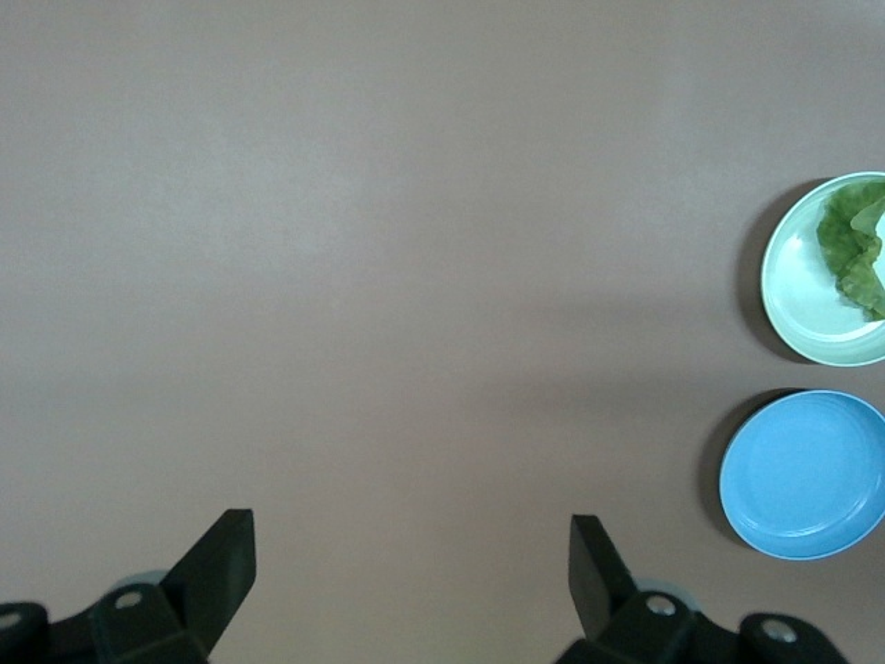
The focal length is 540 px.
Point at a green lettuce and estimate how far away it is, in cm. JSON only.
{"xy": [849, 241], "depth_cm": 55.0}
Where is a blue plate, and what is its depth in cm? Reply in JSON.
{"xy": [804, 464], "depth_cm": 59.5}
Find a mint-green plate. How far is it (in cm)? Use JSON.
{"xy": [816, 321], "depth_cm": 57.0}
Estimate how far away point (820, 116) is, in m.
0.544
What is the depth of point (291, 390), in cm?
58.1
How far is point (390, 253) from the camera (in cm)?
55.9
